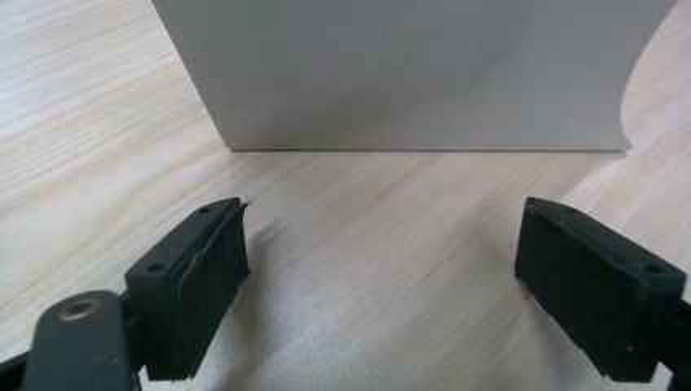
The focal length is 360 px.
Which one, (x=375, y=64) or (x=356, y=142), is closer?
(x=375, y=64)

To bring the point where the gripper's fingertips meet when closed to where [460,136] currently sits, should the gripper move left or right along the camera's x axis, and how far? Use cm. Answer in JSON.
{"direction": "right", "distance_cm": 3.1}

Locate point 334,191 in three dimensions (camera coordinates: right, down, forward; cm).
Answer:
(-0.4, -0.2, 12.3)

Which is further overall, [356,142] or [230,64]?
[356,142]

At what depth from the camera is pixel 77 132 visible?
0.444 feet

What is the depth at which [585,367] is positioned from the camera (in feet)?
0.318

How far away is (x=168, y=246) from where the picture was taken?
68 mm

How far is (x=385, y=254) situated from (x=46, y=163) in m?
0.127

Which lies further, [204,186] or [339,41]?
[204,186]

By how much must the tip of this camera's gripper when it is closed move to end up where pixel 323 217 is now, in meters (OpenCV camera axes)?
(-0.017, 0.000, 0.005)

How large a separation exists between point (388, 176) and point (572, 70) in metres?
0.063

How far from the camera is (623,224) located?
0.385 ft

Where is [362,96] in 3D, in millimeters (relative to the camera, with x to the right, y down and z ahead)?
(5, -31, 110)

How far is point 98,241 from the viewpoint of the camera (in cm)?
11.4

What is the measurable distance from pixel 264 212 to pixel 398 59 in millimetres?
64

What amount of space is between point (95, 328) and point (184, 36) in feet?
0.244

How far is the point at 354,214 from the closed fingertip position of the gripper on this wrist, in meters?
0.009

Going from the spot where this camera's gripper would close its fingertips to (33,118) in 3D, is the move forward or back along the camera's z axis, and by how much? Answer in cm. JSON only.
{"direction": "forward", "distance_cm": 2.5}

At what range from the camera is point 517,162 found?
0.423 feet

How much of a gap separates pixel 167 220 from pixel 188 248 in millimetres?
59

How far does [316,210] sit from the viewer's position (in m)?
0.120

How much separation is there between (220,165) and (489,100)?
0.094 metres

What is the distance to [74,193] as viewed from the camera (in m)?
0.123

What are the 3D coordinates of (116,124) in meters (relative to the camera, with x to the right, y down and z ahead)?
(-0.090, -0.028, 0.137)

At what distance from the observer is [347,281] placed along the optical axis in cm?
10.8
